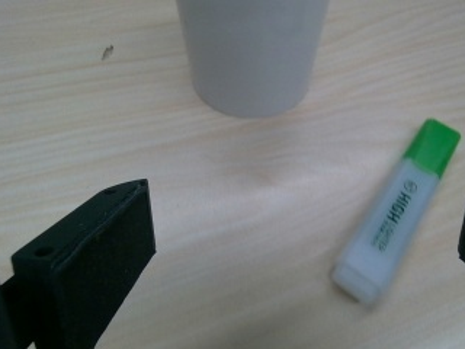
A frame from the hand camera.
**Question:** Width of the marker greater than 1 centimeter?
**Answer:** Yes.

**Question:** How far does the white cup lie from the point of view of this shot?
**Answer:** Approximately 15.5 centimeters.

